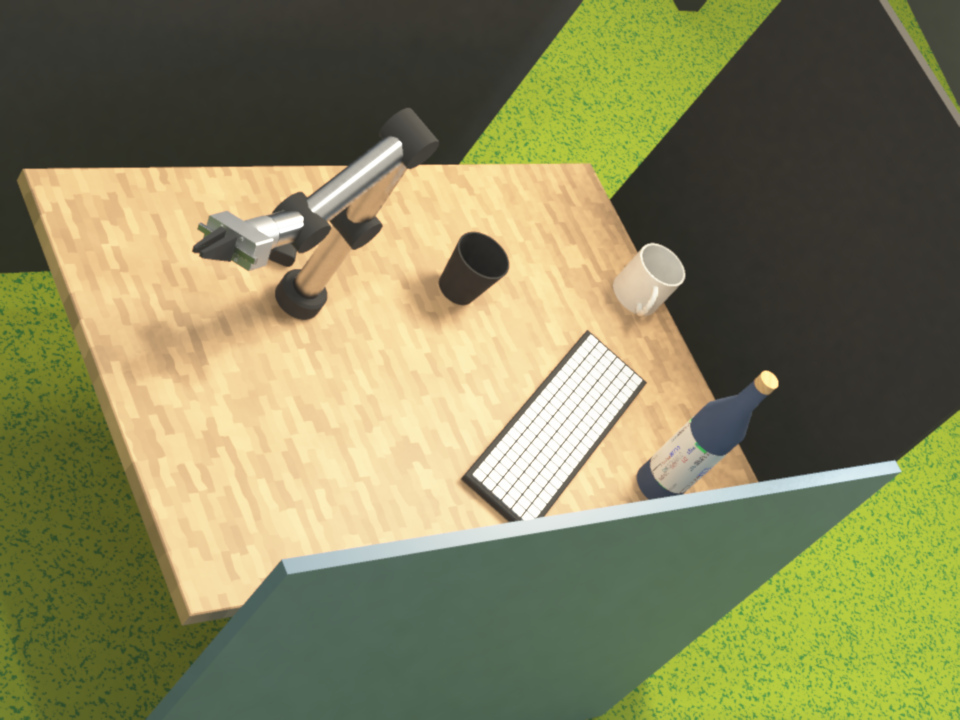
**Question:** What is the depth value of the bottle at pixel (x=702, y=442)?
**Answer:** About 2.82 m

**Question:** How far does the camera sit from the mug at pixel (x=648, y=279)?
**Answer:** About 3.11 m

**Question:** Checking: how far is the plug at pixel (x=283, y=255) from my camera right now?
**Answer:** About 2.81 m

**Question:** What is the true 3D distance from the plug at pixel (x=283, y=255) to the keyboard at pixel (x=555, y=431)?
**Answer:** About 0.49 m

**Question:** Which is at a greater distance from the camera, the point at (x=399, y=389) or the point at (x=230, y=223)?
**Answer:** The point at (x=399, y=389)

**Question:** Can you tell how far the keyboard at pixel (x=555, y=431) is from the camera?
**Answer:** About 2.89 m

